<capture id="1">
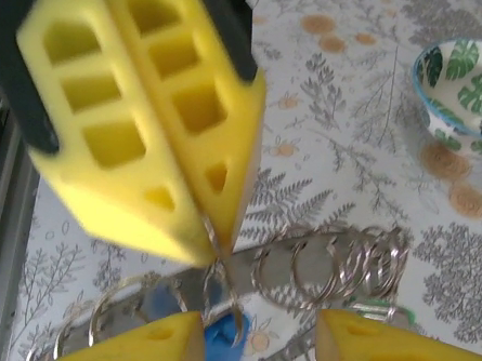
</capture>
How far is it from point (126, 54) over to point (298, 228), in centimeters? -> 23.0cm
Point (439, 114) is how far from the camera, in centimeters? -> 29.7cm
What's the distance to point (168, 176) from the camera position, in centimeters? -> 8.4cm
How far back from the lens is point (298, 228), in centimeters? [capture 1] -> 30.0cm
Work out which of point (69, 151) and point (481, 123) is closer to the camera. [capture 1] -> point (69, 151)
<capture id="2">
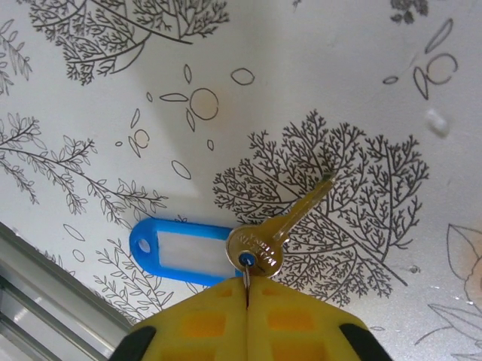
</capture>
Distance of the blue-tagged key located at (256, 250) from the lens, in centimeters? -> 8.8cm
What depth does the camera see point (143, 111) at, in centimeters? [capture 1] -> 8.5cm
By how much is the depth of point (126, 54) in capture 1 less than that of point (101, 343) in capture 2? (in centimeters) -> 5.6cm
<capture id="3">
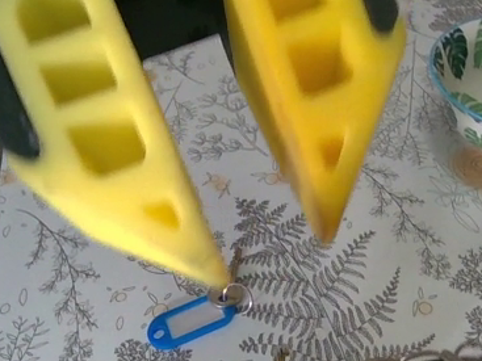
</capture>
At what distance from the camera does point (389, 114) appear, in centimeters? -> 37.4cm
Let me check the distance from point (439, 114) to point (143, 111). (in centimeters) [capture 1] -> 26.8cm
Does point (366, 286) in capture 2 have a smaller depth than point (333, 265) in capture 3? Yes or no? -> yes
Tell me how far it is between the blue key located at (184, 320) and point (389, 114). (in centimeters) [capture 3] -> 21.1cm
